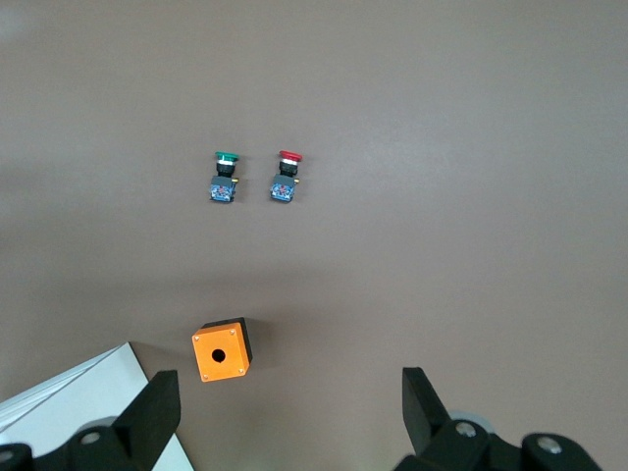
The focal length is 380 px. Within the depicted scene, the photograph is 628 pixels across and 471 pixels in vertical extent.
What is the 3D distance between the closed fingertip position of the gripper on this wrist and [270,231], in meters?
0.485

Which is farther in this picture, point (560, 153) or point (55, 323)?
point (55, 323)

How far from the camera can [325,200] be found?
631 mm

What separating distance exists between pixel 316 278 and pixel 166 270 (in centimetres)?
25.9

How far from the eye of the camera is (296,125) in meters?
0.621

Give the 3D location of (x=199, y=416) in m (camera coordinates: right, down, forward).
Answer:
(-0.209, 0.321, 0.675)

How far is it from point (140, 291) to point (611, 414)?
0.839m

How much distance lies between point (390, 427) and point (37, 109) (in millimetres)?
814

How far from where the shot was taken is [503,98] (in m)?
0.605

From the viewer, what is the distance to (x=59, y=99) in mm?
631

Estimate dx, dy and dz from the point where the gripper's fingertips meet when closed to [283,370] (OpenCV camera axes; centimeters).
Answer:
(-4.7, 17.3, 49.8)

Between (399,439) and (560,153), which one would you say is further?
(399,439)

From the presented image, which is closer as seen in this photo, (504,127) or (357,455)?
(504,127)

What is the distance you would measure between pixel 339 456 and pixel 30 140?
30.14 inches

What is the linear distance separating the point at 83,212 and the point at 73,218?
0.022 meters

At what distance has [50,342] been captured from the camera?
0.671 meters

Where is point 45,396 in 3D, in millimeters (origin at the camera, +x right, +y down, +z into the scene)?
(-347, 205, 483)

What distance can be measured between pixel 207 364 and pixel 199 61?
490mm

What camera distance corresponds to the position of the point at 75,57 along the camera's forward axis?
2.044ft

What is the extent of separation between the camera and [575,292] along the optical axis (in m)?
0.630

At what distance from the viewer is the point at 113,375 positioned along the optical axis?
1.923ft

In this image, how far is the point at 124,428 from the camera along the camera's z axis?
114mm

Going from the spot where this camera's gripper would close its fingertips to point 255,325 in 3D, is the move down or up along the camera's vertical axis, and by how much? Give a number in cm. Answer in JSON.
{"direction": "down", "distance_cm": 9.3}

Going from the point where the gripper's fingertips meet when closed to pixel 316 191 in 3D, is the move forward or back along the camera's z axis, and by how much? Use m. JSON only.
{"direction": "forward", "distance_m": 0.467}

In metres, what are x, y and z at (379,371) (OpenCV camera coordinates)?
(0.109, 0.233, 0.655)
